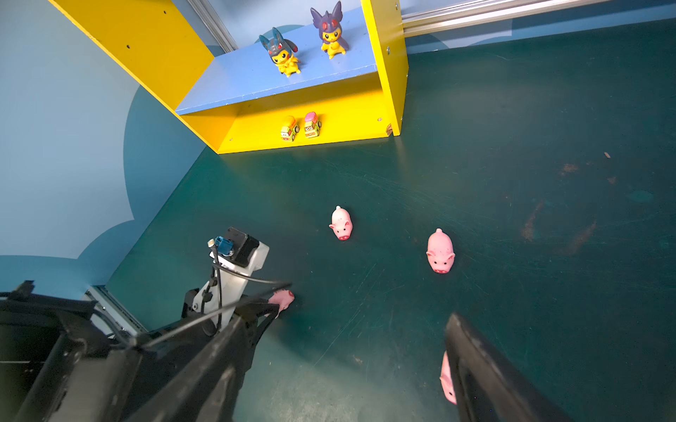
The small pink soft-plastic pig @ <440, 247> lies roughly 0.249 metres from the fingertips.
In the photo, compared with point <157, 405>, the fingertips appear higher.
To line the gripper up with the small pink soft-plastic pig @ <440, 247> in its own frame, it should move 0.130 metres right and 0.102 metres down.
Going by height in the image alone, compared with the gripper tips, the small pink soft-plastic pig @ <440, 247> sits higher.
